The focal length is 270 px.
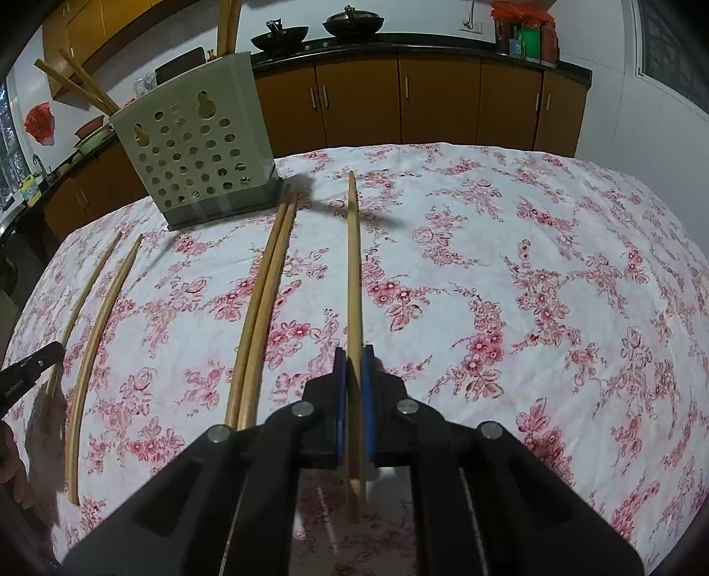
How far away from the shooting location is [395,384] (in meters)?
0.09

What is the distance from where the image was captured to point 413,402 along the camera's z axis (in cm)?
8.0

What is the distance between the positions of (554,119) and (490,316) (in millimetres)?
1694

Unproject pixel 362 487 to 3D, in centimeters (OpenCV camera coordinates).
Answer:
(0.4, 8.4, 9.3)

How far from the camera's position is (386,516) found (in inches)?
3.29

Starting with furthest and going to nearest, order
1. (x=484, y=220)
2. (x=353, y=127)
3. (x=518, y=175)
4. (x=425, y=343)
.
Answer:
(x=353, y=127) → (x=518, y=175) → (x=484, y=220) → (x=425, y=343)

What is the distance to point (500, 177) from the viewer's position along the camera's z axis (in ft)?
0.80

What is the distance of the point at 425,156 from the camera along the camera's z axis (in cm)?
27.9

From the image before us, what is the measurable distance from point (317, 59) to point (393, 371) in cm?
133.1

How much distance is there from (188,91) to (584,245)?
34.4 centimetres

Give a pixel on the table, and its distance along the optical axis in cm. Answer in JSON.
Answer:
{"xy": [221, 254], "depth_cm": 20.1}

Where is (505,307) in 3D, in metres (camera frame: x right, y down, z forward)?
(0.090, 0.011, 0.143)

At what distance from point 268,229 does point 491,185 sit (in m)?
0.21

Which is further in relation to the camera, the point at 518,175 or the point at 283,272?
the point at 518,175

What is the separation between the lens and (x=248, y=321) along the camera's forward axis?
0.15 metres

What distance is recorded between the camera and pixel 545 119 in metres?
1.01

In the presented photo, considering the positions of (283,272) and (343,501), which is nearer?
(343,501)

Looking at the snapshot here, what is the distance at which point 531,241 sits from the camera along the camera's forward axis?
17.8 cm
